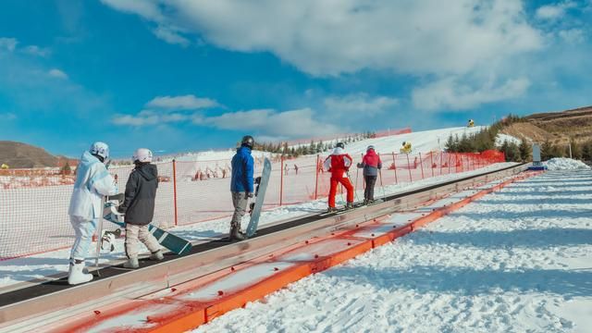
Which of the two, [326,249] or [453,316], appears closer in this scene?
[453,316]

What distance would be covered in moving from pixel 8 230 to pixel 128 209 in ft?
31.8

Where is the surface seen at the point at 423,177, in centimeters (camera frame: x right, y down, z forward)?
(948, 79, 3184)

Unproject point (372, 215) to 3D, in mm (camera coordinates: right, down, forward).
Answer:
(2172, 1408, 12164)

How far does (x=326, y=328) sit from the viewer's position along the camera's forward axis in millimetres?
4262

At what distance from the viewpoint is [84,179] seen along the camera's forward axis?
547 cm

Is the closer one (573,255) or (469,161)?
(573,255)

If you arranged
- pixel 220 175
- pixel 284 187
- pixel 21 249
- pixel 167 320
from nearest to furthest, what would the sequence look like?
pixel 167 320
pixel 21 249
pixel 284 187
pixel 220 175

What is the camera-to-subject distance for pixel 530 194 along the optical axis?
17938 mm

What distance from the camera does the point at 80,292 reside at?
4.95 m

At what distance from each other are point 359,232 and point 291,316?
212 inches

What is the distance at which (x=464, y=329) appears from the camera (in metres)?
4.09

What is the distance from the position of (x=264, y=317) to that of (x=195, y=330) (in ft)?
2.41

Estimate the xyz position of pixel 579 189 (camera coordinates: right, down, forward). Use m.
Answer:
(12.96, 1.04, 19.53)

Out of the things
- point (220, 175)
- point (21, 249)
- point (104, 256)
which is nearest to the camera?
point (104, 256)

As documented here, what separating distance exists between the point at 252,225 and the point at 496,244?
473 cm

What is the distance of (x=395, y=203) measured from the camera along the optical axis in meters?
13.6

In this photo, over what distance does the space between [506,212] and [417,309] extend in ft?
31.7

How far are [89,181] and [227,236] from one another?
3.74 m

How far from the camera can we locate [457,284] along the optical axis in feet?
18.4

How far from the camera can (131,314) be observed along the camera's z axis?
472 cm

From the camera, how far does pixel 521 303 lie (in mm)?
4742

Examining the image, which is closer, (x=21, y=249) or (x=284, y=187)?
(x=21, y=249)
